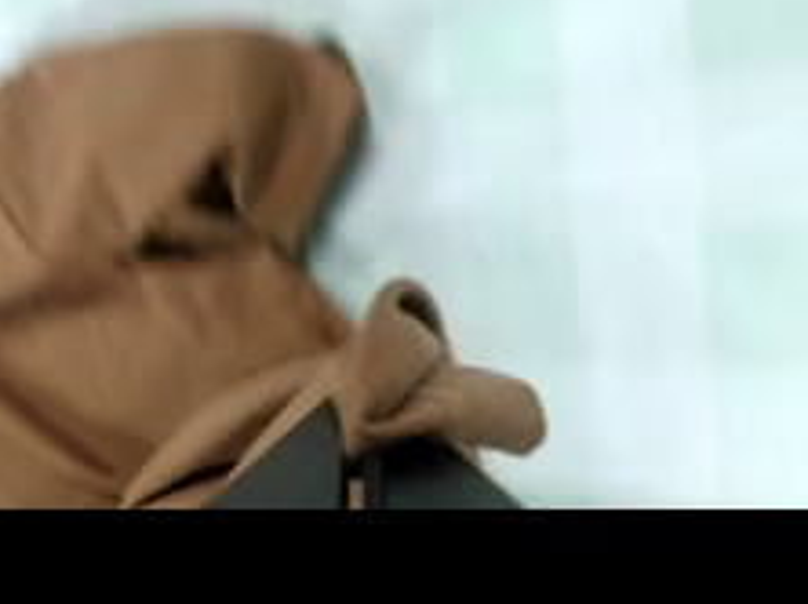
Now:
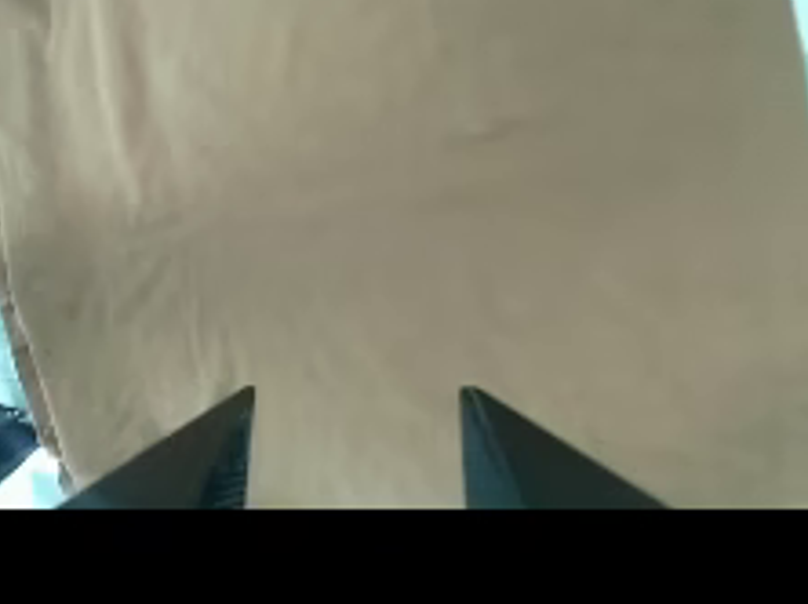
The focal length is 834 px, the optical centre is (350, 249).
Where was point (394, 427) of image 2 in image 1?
out of view
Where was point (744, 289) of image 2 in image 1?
out of view
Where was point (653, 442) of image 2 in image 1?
out of view
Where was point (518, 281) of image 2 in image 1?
out of view
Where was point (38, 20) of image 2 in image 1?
out of view
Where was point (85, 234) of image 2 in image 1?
out of view
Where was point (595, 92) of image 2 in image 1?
out of view
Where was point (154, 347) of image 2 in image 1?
out of view
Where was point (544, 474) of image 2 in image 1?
on the gripper
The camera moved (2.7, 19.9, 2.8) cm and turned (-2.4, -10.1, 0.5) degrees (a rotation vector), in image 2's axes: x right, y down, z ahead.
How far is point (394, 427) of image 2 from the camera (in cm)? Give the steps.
In image 1: out of view, so can't triangulate
Depth by eye ≈ 38.9 cm
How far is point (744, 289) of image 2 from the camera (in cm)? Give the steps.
In image 1: out of view, so can't triangulate
Depth by eye ≈ 26.6 cm
